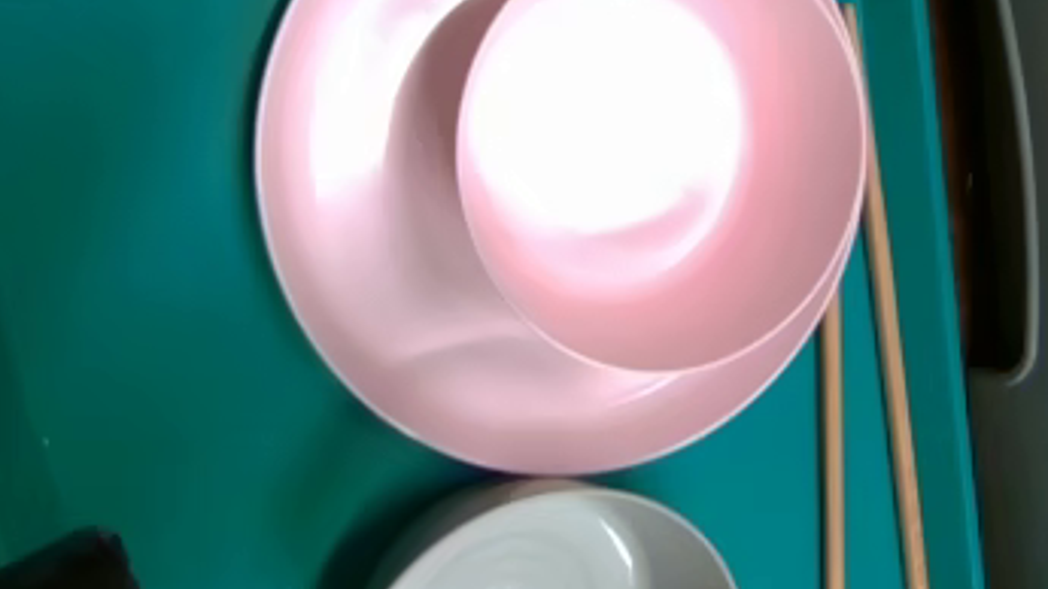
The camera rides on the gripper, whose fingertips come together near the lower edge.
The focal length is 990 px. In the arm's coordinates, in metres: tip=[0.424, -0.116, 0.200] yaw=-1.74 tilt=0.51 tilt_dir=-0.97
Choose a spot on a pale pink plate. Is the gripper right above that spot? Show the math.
Pale pink plate: at (420, 338)
Going straight down, the gripper lands at: (347, 287)
Offset right in the picture ≈ 0.020 m
Offset up in the picture ≈ -0.016 m
Picture right, in the arm's axes = (cos(yaw), sin(yaw)) = (cos(-1.74), sin(-1.74)) = (-0.168, -0.986)
Picture up, in the arm's axes = (-sin(yaw), cos(yaw)) = (0.986, -0.168)
Move = offset right · picture right + offset up · picture up = 0.020 · (-0.168, -0.986) + (-0.016) · (0.986, -0.168) = (-0.019, -0.017) m
Goal = tip + move = (0.424, -0.116) + (-0.019, -0.017) = (0.405, -0.133) m
Distance to move = √((-0.019)² + (-0.017)²) = 0.025 m
Lined up (within 0.02 m)? 0.025 ≥ 0.02, so no
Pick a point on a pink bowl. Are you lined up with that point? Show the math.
Pink bowl: at (663, 92)
Going straight down, the gripper lands at: (347, 287)
Offset right in the picture ≈ 0.094 m
Offset up in the picture ≈ 0.055 m
Picture right, in the arm's axes = (cos(yaw), sin(yaw)) = (cos(-1.74), sin(-1.74)) = (-0.168, -0.986)
Picture up, in the arm's axes = (-sin(yaw), cos(yaw)) = (0.986, -0.168)
Move = offset right · picture right + offset up · picture up = 0.094 · (-0.168, -0.986) + 0.055 · (0.986, -0.168) = (0.038, -0.102) m
Goal = tip + move = (0.424, -0.116) + (0.038, -0.102) = (0.462, -0.218) m
Distance to move = √(0.038² + (-0.102)²) = 0.109 m
Lined up (within 0.02 m)? 0.109 ≥ 0.02, so no
